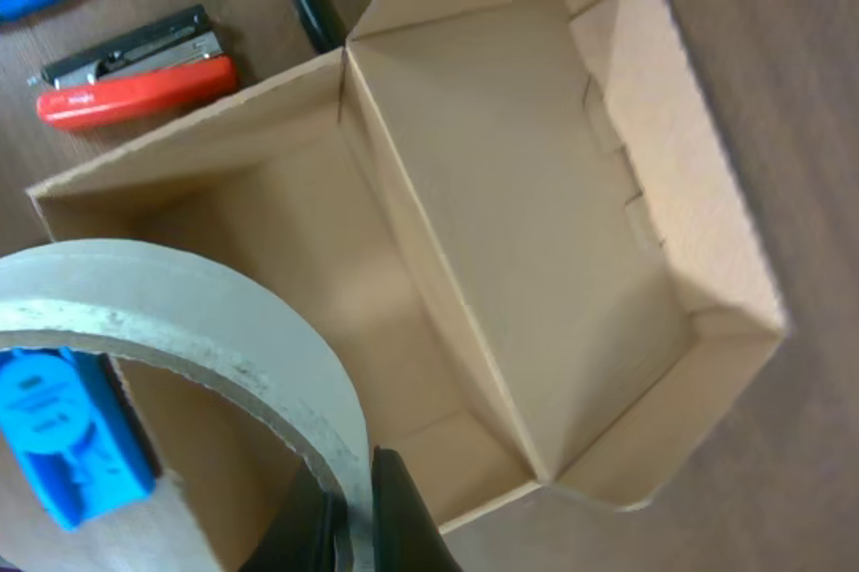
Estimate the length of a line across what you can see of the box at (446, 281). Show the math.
Real size: about 19.7 cm
Endpoints: (323, 55), (560, 489)
Size in pixels = sqrt((560 - 323)^2 + (489 - 55)^2) = 494 px
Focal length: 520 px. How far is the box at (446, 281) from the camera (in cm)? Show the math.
Depth = focal length * real size / size in pixels = 520 * 19.7 / 494 = 20.7 cm
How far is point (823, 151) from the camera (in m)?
0.307
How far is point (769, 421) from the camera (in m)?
0.315
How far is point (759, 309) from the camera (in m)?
0.236
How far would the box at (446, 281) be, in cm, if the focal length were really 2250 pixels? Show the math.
Depth = focal length * real size / size in pixels = 2250 * 19.7 / 494 = 89.7 cm
